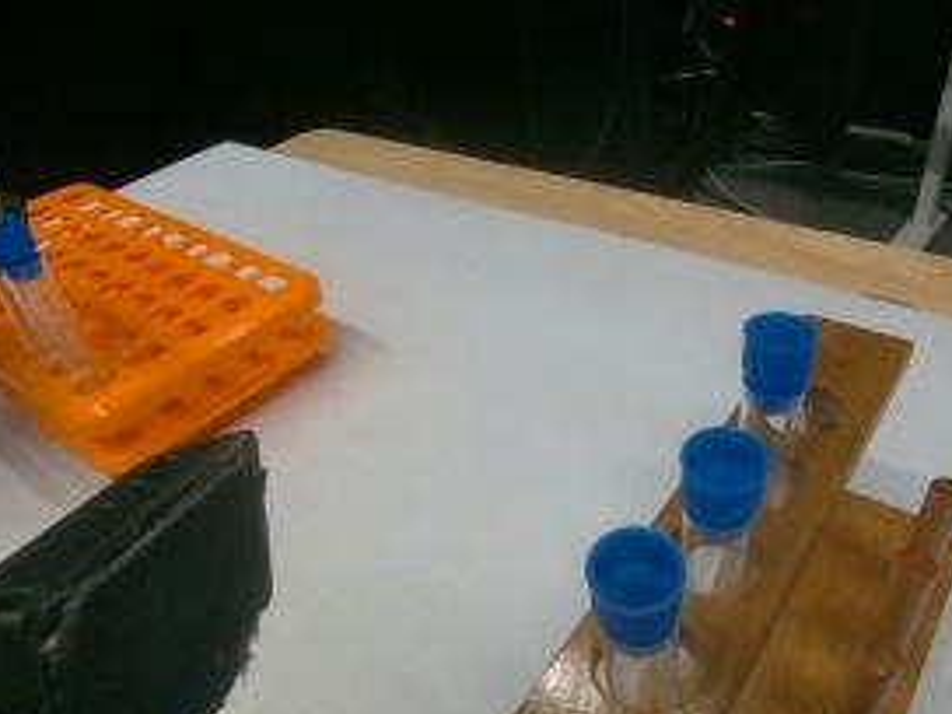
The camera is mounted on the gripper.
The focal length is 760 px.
Relative to the camera, the blue-capped test tube at pixel (635,565) sits at a depth of 13 centimetres.
The range from the camera to the orange rack is 34 centimetres.
